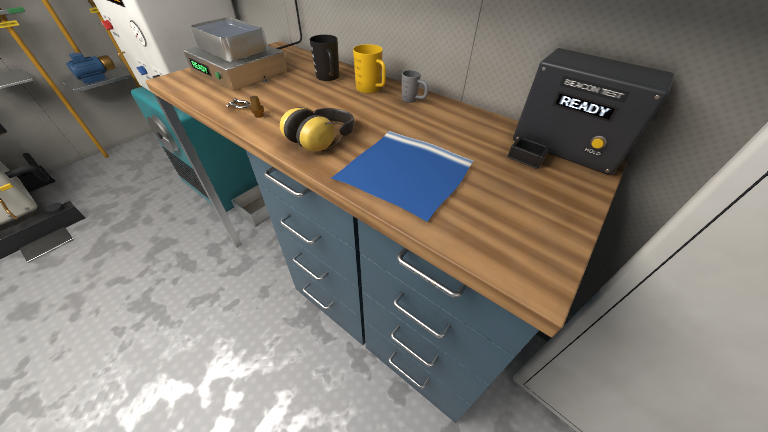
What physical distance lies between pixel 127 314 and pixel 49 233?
32.72 inches

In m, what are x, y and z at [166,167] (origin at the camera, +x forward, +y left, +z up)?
(2.148, 1.528, 0.341)

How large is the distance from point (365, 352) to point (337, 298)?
0.309 meters

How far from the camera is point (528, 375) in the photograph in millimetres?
1122

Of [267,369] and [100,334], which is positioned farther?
[100,334]

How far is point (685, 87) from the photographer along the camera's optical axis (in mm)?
630

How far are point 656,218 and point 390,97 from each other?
2.652 feet

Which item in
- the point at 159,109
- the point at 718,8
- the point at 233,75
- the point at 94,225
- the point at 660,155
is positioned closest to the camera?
the point at 718,8

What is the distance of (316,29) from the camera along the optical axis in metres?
1.167

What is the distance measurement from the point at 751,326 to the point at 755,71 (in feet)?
1.530

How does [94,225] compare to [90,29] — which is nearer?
[94,225]

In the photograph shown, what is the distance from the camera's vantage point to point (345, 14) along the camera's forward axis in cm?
104.7

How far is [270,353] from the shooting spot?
4.217 ft

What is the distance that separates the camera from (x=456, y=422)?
3.652 ft

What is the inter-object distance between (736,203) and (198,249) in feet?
6.441

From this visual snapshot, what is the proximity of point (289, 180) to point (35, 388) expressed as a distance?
4.477 ft

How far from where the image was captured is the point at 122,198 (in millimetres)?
1922

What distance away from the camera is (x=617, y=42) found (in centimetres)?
65.7

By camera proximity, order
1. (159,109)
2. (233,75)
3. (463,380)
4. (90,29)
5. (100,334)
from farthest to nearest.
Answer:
(90,29), (159,109), (100,334), (233,75), (463,380)

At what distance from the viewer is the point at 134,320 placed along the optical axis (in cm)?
137.4

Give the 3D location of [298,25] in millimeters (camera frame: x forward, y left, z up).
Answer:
(1214, 339, 756)

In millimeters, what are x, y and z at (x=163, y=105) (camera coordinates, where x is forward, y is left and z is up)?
(1085, 782, 392)
